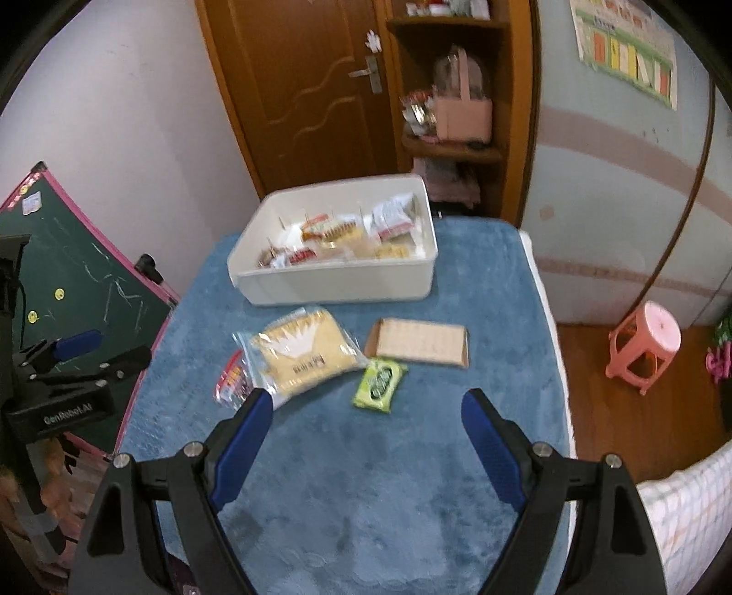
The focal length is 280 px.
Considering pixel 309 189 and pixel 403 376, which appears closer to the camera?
pixel 403 376

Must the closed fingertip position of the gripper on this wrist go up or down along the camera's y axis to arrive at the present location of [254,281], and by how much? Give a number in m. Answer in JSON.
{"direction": "up", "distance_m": 0.086}

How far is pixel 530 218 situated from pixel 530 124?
0.988ft

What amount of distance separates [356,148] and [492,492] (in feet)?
4.711

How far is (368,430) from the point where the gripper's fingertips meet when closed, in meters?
0.191

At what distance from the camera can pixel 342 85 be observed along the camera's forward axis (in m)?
0.954

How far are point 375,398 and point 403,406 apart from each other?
35mm

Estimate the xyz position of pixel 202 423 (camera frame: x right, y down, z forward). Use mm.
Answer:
(-229, 150, 323)

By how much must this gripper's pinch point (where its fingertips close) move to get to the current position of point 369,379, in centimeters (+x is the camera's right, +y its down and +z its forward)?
(0.3, 3.7, 19.2)

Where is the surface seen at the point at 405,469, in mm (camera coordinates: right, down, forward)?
(41, 163, 263)

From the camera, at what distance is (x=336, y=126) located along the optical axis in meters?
1.134

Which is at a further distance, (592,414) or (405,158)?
(405,158)

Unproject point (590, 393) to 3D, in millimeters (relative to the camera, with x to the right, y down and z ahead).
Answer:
(926, 321, 849)

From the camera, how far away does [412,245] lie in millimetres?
472

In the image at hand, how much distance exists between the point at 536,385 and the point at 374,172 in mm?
1331

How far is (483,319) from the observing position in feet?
1.190

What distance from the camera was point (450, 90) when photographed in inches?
23.54

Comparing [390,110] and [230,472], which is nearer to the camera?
[230,472]

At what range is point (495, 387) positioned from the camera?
0.989 feet

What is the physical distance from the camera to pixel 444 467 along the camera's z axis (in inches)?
10.11

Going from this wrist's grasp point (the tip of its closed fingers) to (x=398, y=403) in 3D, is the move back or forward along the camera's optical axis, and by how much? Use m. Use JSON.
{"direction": "forward", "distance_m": 0.182}

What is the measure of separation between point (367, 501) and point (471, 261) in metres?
0.381

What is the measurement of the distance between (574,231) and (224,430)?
99.9cm

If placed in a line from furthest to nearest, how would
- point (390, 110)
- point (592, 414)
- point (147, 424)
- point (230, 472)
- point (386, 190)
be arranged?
point (390, 110) → point (592, 414) → point (386, 190) → point (147, 424) → point (230, 472)

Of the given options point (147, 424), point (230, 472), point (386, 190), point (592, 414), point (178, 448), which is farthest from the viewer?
point (592, 414)

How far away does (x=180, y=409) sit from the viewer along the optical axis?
1.113 feet

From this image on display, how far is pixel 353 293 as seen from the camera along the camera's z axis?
39.6 cm
